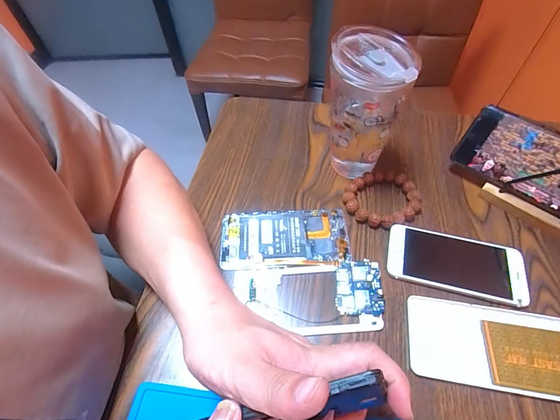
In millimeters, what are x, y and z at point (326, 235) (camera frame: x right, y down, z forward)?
(52, 29, 358)

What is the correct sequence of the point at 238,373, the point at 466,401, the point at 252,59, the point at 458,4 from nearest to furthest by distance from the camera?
the point at 238,373, the point at 466,401, the point at 458,4, the point at 252,59

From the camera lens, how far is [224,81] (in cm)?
113.4

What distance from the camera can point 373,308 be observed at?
308 mm

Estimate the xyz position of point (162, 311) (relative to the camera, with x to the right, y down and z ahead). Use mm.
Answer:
(-119, 103, 321)

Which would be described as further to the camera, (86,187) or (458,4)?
(458,4)

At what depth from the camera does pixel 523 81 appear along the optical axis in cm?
130.1

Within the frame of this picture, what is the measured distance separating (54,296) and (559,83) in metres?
1.765

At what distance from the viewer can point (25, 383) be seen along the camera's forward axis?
187 millimetres

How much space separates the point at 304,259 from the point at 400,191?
6.14 inches

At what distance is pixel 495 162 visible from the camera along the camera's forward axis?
0.376 m

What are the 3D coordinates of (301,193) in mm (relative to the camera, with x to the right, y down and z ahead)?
(27, -20, 399)

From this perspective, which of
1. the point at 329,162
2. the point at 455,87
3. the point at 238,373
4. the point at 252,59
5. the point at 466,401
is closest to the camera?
the point at 238,373

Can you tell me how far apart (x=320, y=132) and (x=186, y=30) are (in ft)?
4.679

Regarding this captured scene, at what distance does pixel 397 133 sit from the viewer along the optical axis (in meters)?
0.461

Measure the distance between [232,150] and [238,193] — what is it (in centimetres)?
7.6

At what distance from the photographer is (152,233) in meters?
0.283

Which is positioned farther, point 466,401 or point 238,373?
point 466,401

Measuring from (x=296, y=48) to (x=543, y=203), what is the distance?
42.36 inches

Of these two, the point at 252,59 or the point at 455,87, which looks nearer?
the point at 252,59

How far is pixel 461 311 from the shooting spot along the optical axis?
12.12 inches

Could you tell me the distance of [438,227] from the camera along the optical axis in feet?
1.194

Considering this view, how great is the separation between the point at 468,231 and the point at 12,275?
0.410m
